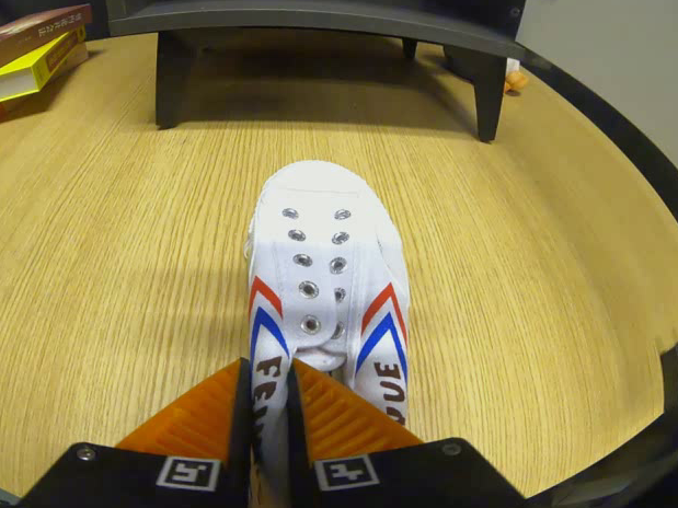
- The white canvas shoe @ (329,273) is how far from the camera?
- 6.1in
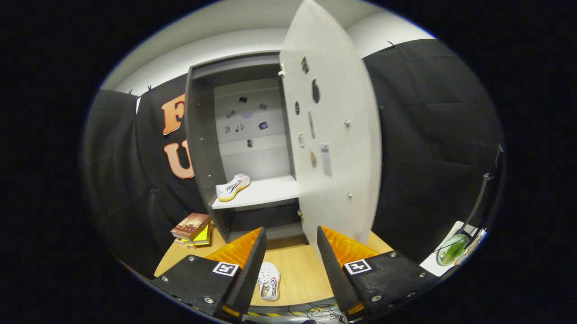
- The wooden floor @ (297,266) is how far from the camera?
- 18.2in
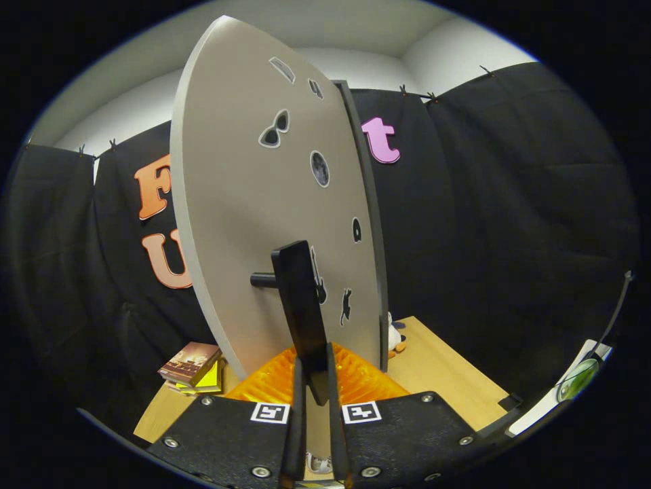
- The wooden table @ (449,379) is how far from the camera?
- 17.1in
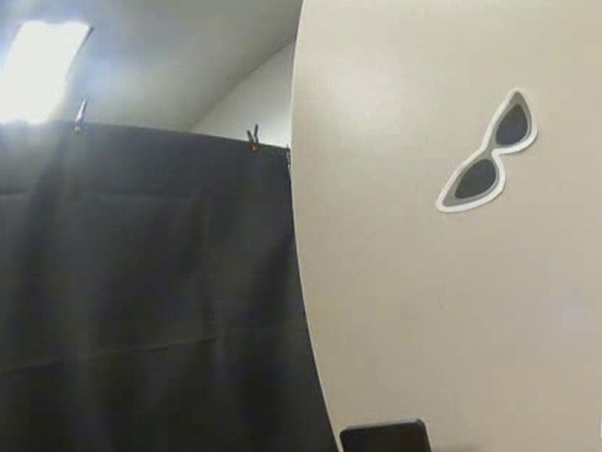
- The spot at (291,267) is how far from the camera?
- 56.3in
